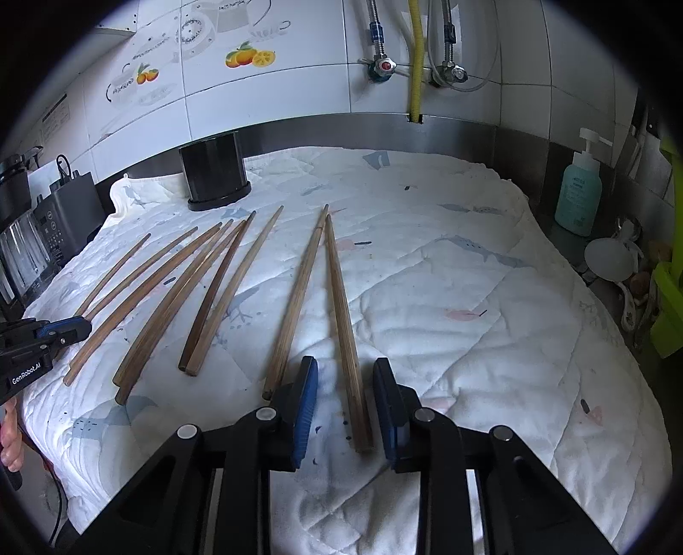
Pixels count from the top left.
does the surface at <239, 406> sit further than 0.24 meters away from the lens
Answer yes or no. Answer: No
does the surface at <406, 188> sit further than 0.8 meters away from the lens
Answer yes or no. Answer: No
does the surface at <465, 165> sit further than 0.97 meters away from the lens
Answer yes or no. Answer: No
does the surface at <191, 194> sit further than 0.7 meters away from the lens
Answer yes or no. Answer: No
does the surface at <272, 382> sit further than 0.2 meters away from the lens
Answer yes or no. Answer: No
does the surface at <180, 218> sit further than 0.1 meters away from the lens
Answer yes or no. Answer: Yes
